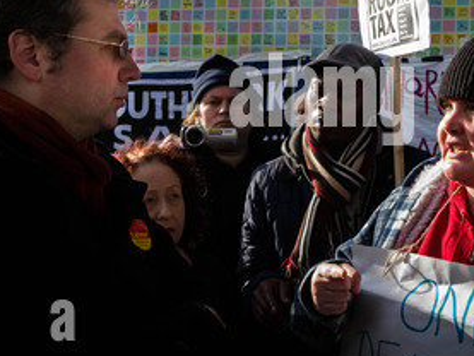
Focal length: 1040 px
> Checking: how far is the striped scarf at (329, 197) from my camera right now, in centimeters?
Approximately 317.8cm
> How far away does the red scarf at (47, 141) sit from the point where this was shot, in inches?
Approximately 87.2in
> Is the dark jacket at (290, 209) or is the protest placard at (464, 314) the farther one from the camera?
The dark jacket
